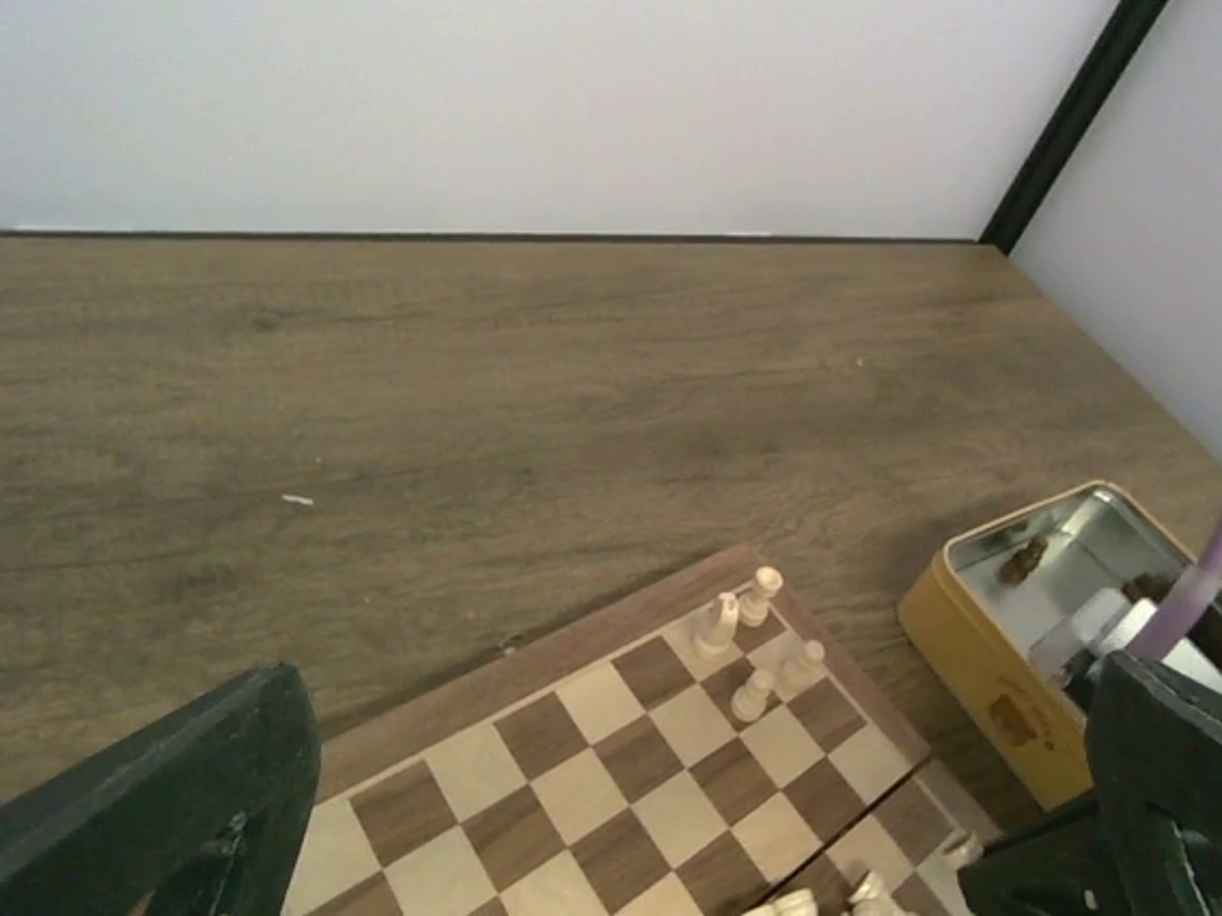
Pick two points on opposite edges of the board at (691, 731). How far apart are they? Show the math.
True span ≈ 25.5 cm
Endpoints: (352, 731), (912, 731)
Span in pixels = 912 - 352 = 560 px
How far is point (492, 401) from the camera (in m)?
0.53
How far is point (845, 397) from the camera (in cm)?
64.3
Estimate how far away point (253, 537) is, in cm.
41.4
